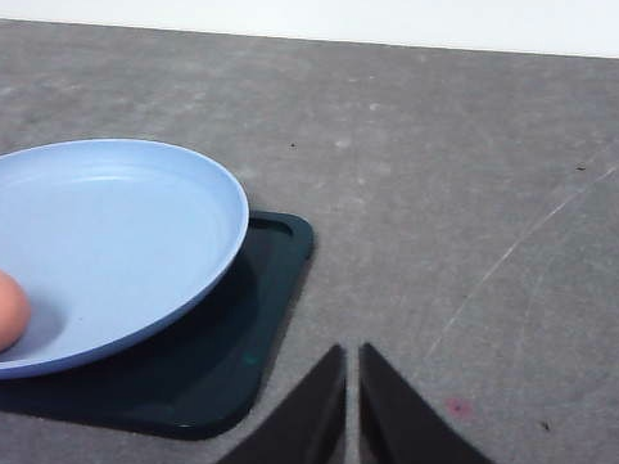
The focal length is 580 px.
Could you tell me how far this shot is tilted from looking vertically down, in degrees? 55
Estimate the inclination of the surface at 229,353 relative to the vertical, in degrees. 88
